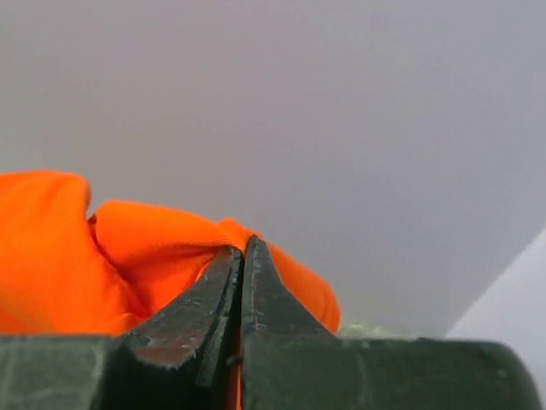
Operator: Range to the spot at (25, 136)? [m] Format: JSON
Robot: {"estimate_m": 0.625}
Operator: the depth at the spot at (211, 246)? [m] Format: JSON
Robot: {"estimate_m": 0.148}
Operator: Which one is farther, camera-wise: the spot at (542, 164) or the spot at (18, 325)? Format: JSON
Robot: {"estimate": "spot at (542, 164)"}
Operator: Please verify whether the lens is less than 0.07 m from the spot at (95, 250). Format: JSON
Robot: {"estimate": false}
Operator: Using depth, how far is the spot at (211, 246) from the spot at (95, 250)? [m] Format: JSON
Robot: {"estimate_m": 0.045}
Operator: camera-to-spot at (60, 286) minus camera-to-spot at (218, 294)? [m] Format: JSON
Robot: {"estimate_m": 0.059}
